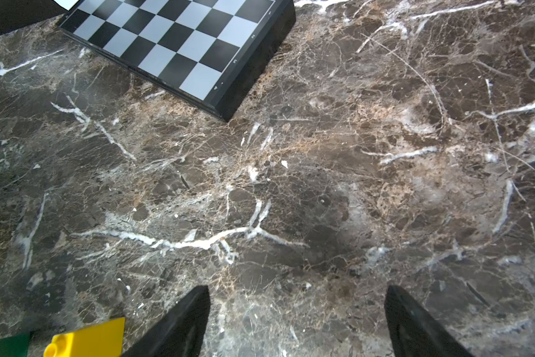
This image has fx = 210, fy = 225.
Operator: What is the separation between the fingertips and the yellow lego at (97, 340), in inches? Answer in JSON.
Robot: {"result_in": 6.6}
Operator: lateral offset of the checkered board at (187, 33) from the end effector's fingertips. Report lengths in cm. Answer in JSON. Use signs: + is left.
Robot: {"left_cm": 11.9}
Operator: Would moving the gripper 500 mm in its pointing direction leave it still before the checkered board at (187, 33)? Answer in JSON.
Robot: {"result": false}
